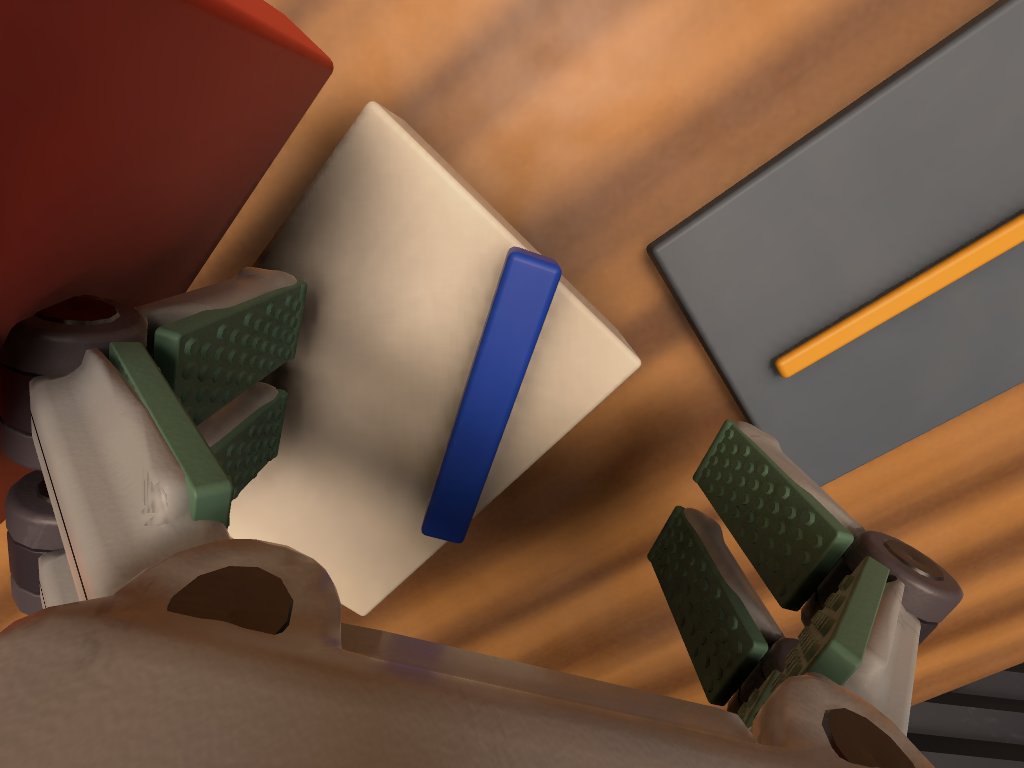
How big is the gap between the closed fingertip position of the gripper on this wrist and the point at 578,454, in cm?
7.0

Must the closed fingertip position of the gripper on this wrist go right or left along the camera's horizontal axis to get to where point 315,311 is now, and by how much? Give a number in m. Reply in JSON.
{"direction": "left", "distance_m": 0.051}

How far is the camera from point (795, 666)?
0.061 meters

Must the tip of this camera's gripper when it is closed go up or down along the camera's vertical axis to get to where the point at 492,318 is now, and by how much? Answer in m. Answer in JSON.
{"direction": "up", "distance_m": 0.031}

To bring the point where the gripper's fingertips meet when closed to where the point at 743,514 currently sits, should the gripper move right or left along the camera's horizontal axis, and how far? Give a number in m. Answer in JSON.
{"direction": "right", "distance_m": 0.058}

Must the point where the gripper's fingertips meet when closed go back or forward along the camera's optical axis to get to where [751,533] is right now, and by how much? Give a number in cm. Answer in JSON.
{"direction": "back", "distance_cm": 2.4}

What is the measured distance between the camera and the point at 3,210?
0.042 metres

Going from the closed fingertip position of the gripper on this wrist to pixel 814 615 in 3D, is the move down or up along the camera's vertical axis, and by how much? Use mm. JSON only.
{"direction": "down", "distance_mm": 27}

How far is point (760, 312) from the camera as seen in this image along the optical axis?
0.516ft

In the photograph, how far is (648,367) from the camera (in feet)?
0.575

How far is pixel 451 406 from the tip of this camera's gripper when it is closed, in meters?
0.022

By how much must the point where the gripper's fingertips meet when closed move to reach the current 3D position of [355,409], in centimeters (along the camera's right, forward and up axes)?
(-4.4, 1.4, 0.6)

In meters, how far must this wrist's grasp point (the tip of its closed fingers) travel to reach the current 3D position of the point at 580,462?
0.073

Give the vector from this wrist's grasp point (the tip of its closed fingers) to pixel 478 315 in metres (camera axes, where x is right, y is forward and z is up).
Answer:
(-0.006, 0.003, 0.033)

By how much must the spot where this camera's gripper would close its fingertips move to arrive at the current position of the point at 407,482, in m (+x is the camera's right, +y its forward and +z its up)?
(-0.031, 0.024, -0.018)

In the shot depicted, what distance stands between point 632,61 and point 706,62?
22mm

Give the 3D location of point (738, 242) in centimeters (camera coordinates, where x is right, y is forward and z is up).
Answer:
(7.2, 14.8, 4.5)

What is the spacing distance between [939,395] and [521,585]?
0.181 meters

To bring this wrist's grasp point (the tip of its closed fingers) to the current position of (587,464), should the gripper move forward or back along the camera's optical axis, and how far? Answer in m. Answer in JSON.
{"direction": "forward", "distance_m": 0.063}

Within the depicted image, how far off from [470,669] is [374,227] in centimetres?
11.0
